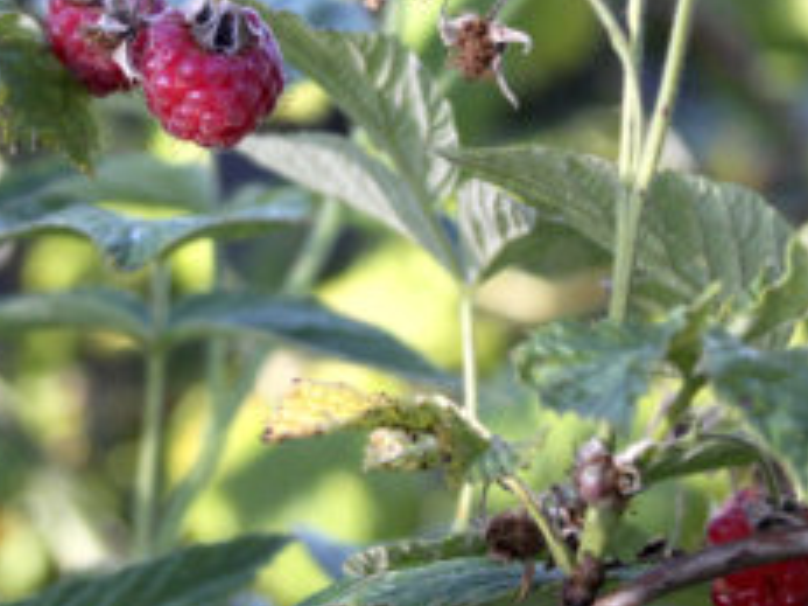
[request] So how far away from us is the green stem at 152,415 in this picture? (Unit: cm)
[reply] Its depth is about 49.9 cm.
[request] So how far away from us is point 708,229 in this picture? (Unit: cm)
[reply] Its depth is about 35.4 cm.
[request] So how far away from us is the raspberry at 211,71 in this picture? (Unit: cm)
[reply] Its depth is about 36.7 cm.
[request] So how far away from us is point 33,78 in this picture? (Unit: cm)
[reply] Its depth is about 39.1 cm.
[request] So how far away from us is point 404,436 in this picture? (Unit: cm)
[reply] Its depth is about 35.4 cm.
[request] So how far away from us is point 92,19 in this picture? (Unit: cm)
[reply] Its depth is about 38.3 cm.
